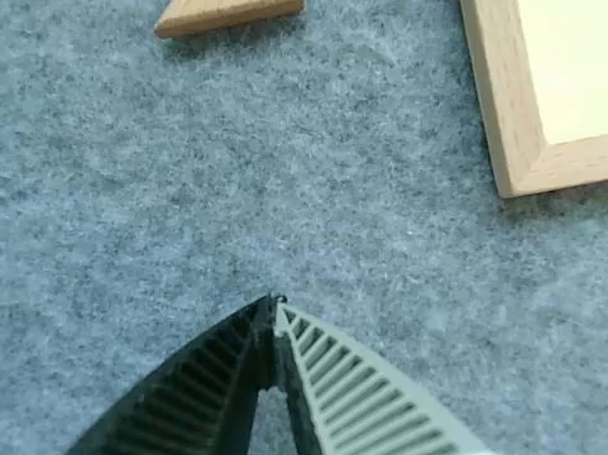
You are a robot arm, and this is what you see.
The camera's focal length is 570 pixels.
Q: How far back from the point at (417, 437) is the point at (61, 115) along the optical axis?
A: 49 millimeters
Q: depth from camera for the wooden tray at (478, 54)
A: 129 millimeters
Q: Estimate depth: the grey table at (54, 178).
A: 134 millimeters
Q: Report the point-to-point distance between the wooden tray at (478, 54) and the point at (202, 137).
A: 66 millimeters
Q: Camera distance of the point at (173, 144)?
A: 134 millimeters
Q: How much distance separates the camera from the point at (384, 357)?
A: 131 millimeters
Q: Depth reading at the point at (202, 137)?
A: 134 millimeters
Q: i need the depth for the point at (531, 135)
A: 126 millimeters
